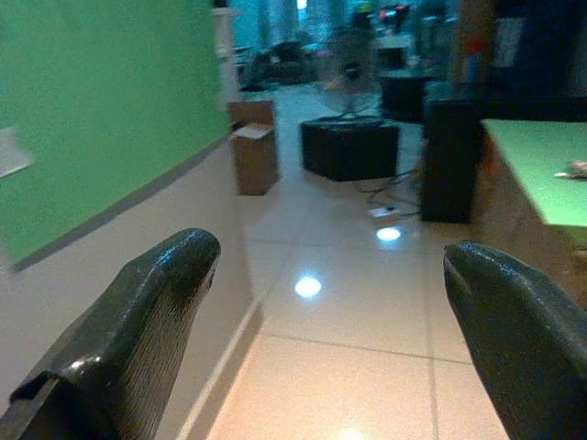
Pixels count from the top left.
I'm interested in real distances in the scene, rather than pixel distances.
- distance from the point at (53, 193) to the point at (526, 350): 0.49m
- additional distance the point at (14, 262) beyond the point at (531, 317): 0.33m
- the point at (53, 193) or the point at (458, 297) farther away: the point at (53, 193)
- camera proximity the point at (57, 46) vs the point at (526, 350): the point at (526, 350)
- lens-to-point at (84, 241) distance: 0.49m
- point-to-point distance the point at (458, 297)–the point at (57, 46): 0.51m
